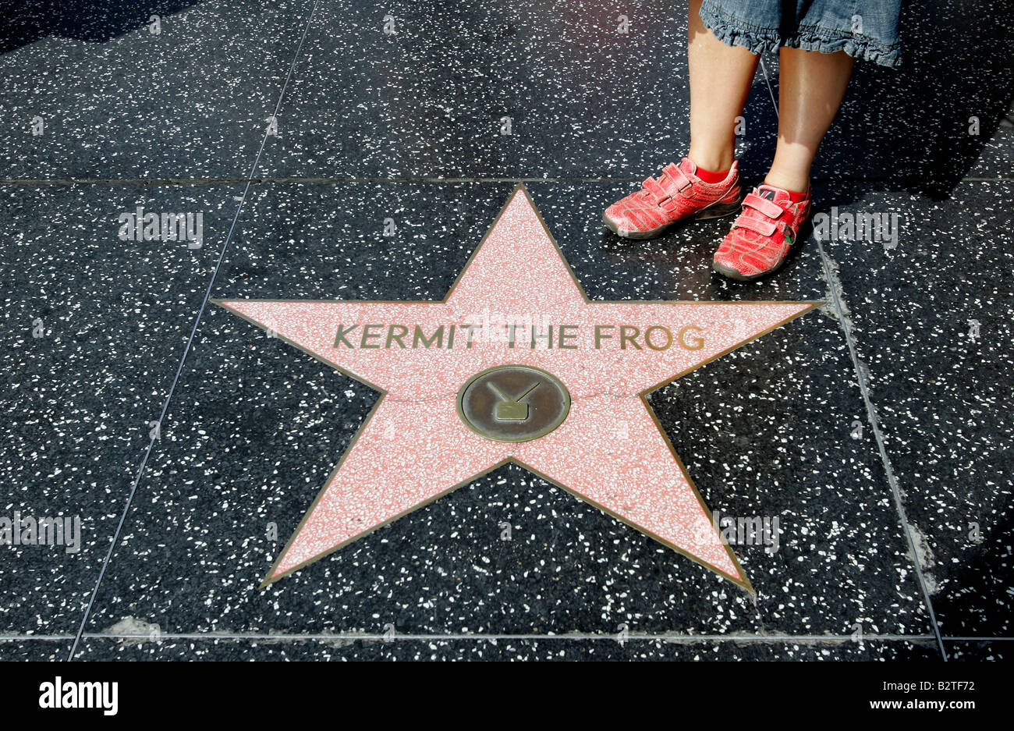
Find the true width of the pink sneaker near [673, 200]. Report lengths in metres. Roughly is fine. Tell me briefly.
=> My estimate is 0.1 meters.
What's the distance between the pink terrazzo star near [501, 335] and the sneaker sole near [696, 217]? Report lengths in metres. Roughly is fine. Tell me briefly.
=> I get 0.4 meters.
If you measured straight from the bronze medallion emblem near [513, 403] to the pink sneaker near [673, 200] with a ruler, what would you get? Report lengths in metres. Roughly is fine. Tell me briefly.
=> The distance is about 0.5 meters.
